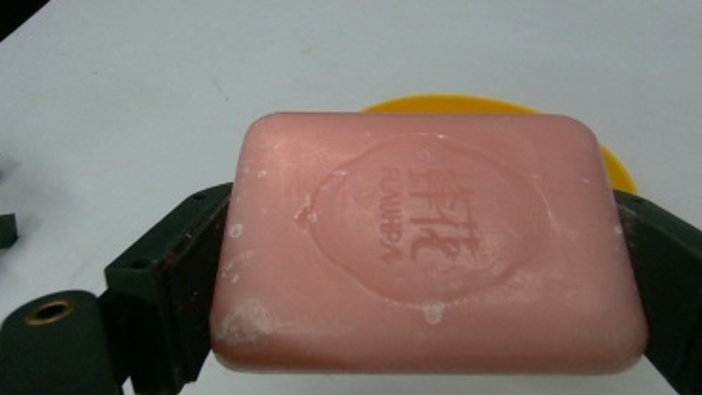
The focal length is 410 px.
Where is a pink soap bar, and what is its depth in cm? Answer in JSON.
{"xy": [425, 257], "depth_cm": 7.0}
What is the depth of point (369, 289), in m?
0.068
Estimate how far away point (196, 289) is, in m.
0.072
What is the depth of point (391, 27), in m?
0.310
